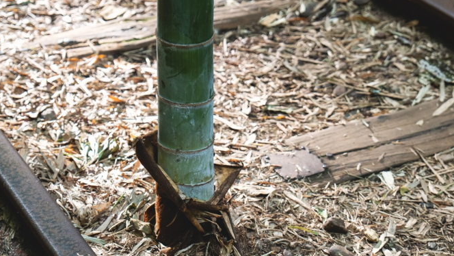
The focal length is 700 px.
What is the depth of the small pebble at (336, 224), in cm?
238.7
